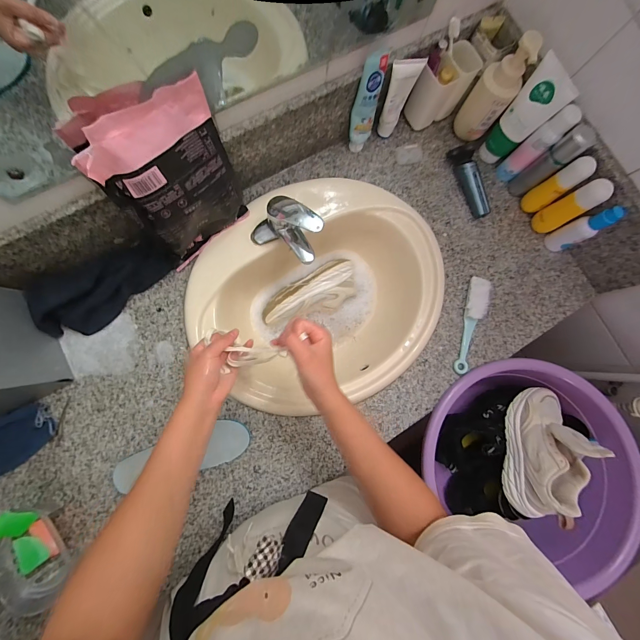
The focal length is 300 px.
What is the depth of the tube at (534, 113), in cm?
57.9
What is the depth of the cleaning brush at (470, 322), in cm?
61.4
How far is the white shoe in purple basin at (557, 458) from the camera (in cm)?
56.7
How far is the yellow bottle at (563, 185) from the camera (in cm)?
60.4
